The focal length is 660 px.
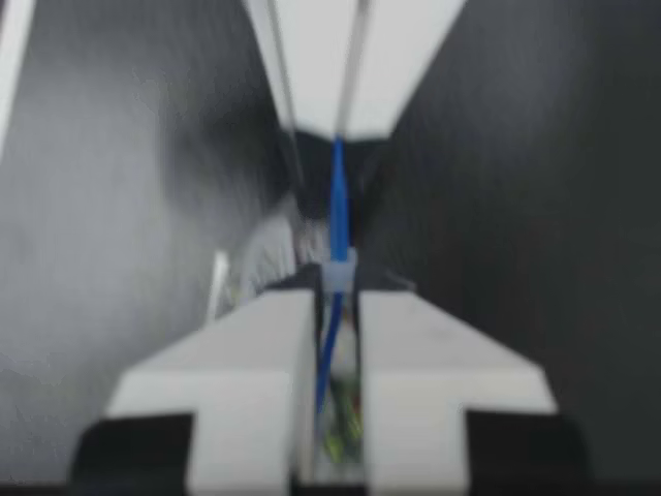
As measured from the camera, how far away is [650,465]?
0.328 meters

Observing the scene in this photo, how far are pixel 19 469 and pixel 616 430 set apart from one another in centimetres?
27.5

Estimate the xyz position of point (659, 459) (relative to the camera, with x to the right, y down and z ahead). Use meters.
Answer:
(0.166, 0.101, 0.329)

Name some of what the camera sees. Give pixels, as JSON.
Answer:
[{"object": "pale slider", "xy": [341, 274]}]

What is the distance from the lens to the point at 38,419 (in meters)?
0.271

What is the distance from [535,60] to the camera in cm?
32.5

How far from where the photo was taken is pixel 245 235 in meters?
0.286

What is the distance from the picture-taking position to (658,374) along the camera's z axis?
330mm

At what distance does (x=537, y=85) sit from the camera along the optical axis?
324 mm

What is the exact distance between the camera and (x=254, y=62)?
11.45 inches

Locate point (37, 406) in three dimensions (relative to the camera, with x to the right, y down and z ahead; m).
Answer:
(-0.119, 0.061, 0.270)

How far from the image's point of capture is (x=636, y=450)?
327 mm
